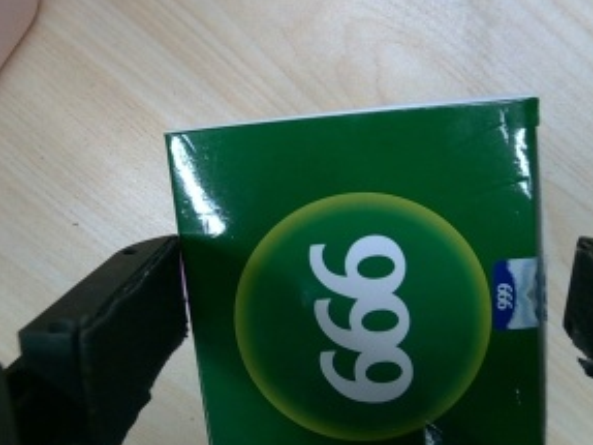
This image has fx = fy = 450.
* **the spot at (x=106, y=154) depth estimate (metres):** 0.17
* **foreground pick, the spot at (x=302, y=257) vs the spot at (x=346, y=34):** spot at (x=302, y=257)
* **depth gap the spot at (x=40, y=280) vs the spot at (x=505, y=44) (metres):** 0.03
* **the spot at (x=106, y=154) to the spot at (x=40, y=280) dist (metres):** 0.06
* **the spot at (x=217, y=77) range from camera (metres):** 0.16
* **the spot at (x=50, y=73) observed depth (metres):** 0.17
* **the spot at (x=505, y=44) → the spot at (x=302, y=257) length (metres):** 0.12
